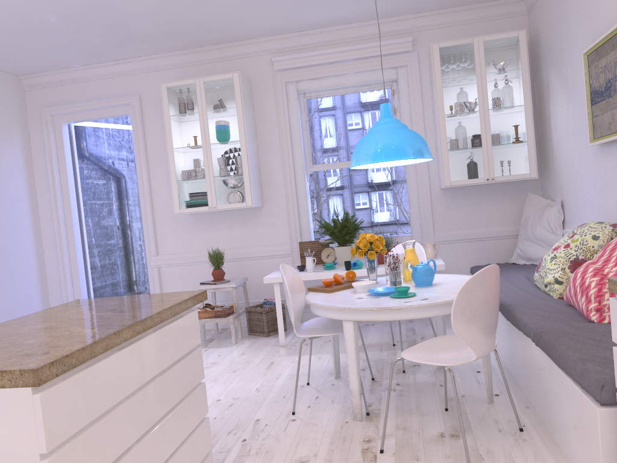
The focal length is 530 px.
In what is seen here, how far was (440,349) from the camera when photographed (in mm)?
2558

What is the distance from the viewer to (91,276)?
6.26 meters

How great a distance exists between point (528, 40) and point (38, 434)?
17.0 feet

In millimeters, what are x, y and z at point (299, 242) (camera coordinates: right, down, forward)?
(-91, 103, 5205)

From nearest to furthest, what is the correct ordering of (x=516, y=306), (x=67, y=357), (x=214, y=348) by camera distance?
(x=67, y=357), (x=516, y=306), (x=214, y=348)

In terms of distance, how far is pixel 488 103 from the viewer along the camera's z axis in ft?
15.6

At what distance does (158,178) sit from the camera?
18.9 ft

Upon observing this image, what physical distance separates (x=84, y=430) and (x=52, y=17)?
13.0ft

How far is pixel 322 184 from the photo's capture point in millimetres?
8815

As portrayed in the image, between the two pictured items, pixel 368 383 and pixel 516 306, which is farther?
pixel 368 383

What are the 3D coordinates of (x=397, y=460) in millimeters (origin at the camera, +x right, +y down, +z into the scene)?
(400, 1030, 2406)

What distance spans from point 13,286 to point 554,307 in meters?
5.10

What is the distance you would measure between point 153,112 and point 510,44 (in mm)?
3597

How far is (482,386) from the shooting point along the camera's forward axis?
10.5 feet

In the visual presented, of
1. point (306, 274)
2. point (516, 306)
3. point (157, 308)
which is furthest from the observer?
point (306, 274)

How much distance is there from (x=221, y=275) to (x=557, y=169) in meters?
3.18

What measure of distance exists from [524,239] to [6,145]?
528 centimetres

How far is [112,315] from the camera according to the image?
6.50 ft

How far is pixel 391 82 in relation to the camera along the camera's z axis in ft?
17.7

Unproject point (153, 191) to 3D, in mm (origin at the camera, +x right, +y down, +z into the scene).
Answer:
(-1667, -432, 5764)

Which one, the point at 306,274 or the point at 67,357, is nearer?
the point at 67,357

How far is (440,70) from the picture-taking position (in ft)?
15.8
